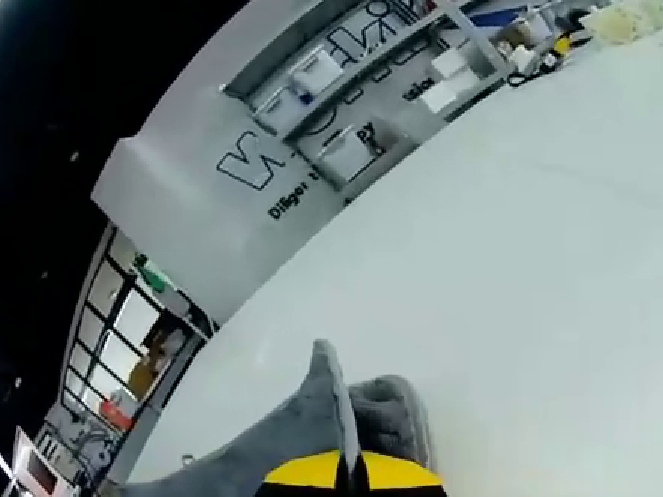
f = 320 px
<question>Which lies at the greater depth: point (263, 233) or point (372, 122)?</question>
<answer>That would be point (263, 233).</answer>
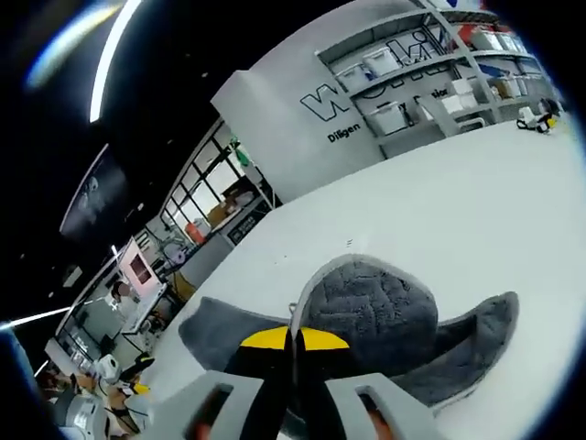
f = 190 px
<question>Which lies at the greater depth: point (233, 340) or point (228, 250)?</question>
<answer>That would be point (228, 250).</answer>
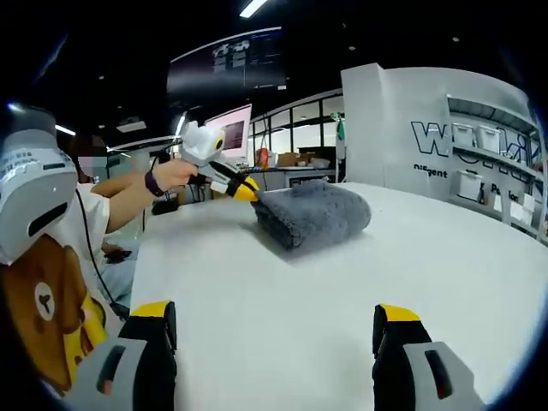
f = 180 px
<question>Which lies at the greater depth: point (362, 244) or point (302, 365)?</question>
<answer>That would be point (362, 244).</answer>
